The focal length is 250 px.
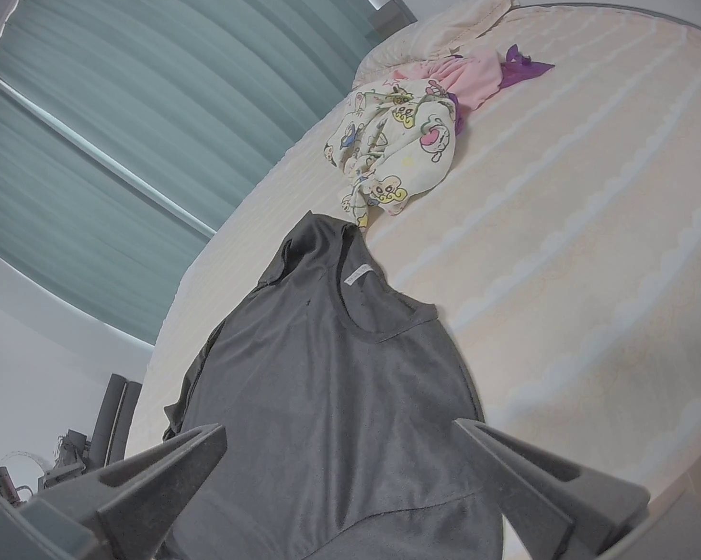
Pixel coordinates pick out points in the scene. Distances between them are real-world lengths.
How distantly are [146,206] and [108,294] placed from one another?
40.03 inches

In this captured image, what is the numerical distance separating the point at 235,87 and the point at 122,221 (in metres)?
1.228

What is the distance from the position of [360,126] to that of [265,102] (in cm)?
129.5

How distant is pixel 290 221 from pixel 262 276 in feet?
0.548

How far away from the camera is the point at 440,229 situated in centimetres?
25.2

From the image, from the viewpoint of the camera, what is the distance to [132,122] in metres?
1.048

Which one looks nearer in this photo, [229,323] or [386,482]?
[386,482]

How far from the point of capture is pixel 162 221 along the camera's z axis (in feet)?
4.854

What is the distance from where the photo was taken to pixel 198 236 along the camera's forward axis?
5.355ft

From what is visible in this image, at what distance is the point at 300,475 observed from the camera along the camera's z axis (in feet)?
0.598

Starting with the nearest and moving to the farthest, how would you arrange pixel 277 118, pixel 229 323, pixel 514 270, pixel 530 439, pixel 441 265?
pixel 530 439
pixel 514 270
pixel 441 265
pixel 229 323
pixel 277 118

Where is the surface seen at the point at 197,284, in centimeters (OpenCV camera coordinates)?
(-63.8, 0.9, 93.0)

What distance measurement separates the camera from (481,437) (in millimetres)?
71

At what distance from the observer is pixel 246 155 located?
1.417m

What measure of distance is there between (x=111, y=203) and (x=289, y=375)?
2.005 meters

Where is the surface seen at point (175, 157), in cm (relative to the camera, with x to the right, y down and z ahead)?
(-108.6, -80.8, 127.5)

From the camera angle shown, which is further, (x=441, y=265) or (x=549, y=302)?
(x=441, y=265)

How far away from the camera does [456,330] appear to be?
0.184 metres

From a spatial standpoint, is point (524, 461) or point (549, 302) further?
point (549, 302)

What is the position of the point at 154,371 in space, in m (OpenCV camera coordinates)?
(-0.786, 0.356, 0.776)

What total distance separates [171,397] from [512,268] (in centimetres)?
75.6

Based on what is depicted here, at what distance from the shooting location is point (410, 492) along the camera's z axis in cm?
12.8

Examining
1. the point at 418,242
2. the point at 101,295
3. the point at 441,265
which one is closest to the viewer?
the point at 441,265
